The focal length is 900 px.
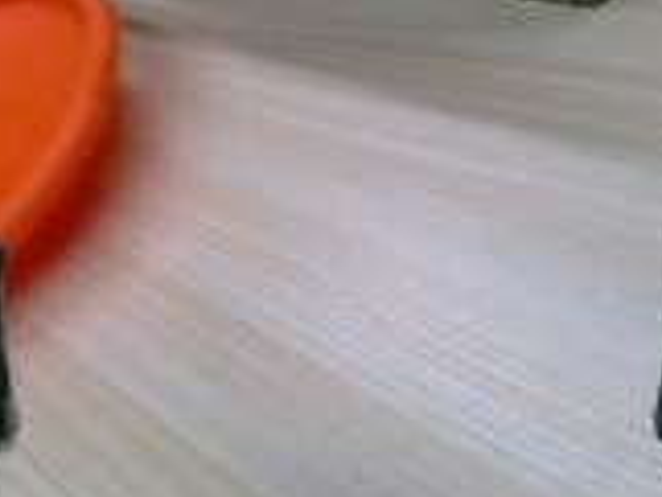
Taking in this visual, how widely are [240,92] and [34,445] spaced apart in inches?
4.36

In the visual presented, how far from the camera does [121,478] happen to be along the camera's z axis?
179 millimetres

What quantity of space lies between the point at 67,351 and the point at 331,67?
0.10 metres

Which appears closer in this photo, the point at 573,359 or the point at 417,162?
the point at 573,359

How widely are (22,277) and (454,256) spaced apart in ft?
0.38

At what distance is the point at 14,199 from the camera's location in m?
0.20

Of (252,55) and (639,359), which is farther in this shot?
(252,55)

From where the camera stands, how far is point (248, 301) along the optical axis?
197 millimetres

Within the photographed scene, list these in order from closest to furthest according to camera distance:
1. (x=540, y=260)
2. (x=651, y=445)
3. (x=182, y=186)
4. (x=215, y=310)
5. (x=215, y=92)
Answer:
(x=651, y=445), (x=540, y=260), (x=215, y=310), (x=182, y=186), (x=215, y=92)

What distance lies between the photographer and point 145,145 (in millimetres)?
248

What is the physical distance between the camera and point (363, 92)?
230 mm

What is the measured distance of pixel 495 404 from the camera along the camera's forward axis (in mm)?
163

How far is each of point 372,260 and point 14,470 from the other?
9.0cm

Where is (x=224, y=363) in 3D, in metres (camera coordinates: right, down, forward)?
(-0.023, 0.024, 0.189)

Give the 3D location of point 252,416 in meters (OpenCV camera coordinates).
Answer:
(-0.016, 0.033, 0.178)

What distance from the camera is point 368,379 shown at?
174 mm

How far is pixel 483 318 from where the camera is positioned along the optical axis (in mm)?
175

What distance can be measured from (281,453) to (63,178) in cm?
8.9

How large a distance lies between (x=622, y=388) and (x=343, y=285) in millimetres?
60

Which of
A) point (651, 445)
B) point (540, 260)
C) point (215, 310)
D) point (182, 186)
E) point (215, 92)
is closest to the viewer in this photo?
point (651, 445)

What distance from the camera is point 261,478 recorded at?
0.17 meters

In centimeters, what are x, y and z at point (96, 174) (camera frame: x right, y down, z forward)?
(-6.7, -2.1, 24.8)
